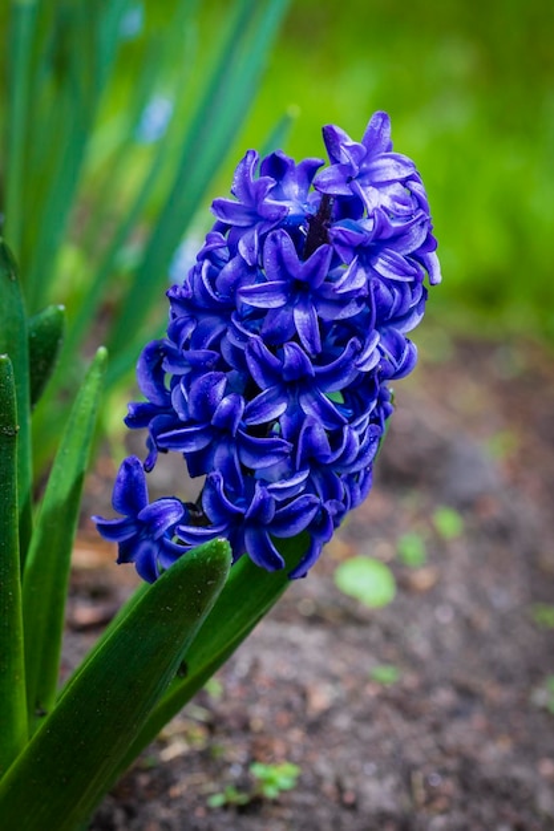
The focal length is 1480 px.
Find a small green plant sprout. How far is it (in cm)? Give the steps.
Pixel: (261, 787)
Opposite edges: (207, 805), (299, 769)
Apparent size = √((299 − 207)² + (805 − 769)²) = 99 px
True size ≈ 3.4 cm
Depth = focal length × true size ÷ apparent size = 1480 × 3.4 ÷ 99 = 50.8 cm
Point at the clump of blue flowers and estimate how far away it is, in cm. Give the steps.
Pixel: (283, 356)
Opposite edges: (152, 579), (387, 117)
Apparent size = √((387 − 152)² + (579 − 117)²) = 518 px
True size ≈ 12.8 cm
Depth = focal length × true size ÷ apparent size = 1480 × 12.8 ÷ 518 = 36.6 cm
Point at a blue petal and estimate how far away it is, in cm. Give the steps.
Pixel: (130, 487)
Opposite edges: (128, 515), (133, 455)
Apparent size = √((133 − 128)² + (515 − 455)²) = 60 px
True size ≈ 1.5 cm
Depth = focal length × true size ÷ apparent size = 1480 × 1.5 ÷ 60 = 37.0 cm
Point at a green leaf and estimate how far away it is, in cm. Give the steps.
Pixel: (57, 546)
Opposite edges: (31, 724), (100, 349)
Apparent size = √((100 − 31)² + (724 − 349)²) = 381 px
True size ≈ 10.7 cm
Depth = focal length × true size ÷ apparent size = 1480 × 10.7 ÷ 381 = 41.6 cm
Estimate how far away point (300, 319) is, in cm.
35.6
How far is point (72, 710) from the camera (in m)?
0.368
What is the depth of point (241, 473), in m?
0.367
